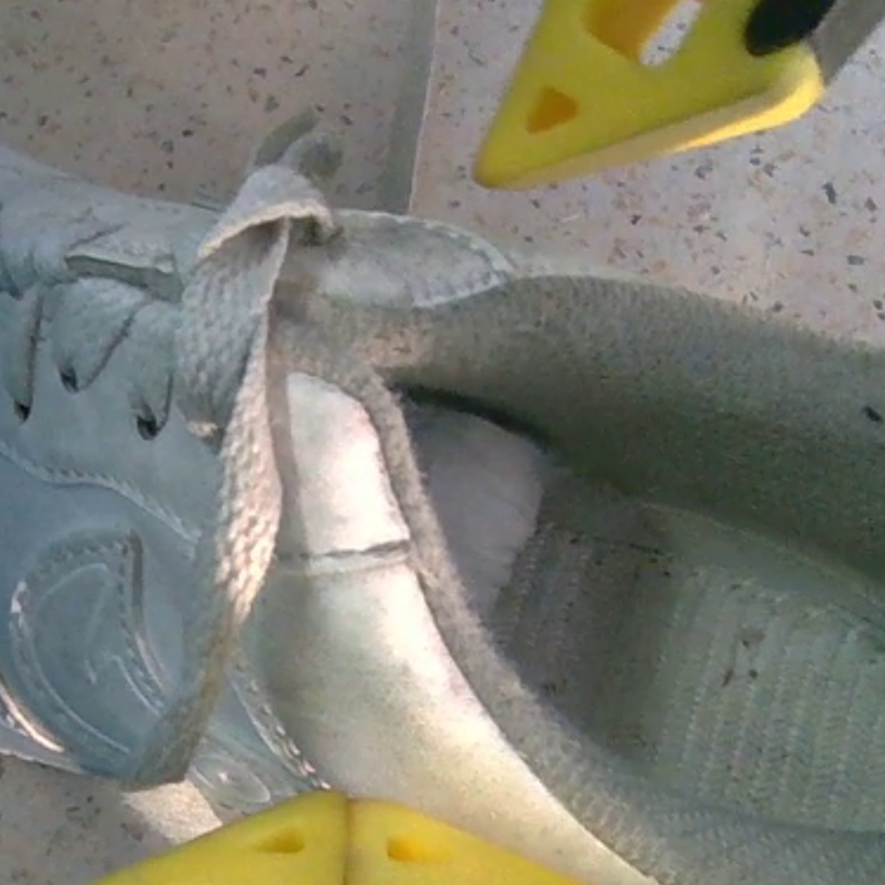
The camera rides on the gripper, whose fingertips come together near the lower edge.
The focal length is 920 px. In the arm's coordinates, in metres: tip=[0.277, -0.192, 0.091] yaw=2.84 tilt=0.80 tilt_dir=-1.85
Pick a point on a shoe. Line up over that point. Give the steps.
Shoe: pixel (275, 495)
Going straight down, the gripper lands at: (361, 844)
Error right in the picture ≈ -0.005 m
Error up in the picture ≈ 0.030 m
Picture right, in the arm's axes = (cos(yaw), sin(yaw)) = (cos(2.84), sin(2.84)) = (-0.955, 0.297)
Picture up, in the arm's axes = (-sin(yaw), cos(yaw)) = (-0.297, -0.955)
Move = error right · picture right + error up · picture up = -0.005 · (-0.955, 0.297) + 0.030 · (-0.297, -0.955) = (-0.004, -0.030) m
New position = tip + move = (0.277, -0.192) + (-0.004, -0.030) = (0.273, -0.222) m
Length of the move = √((-0.004)² + (-0.030)²) = 0.030 m
Already lined up (within 0.02 m)? 0.030 ≥ 0.02, so no
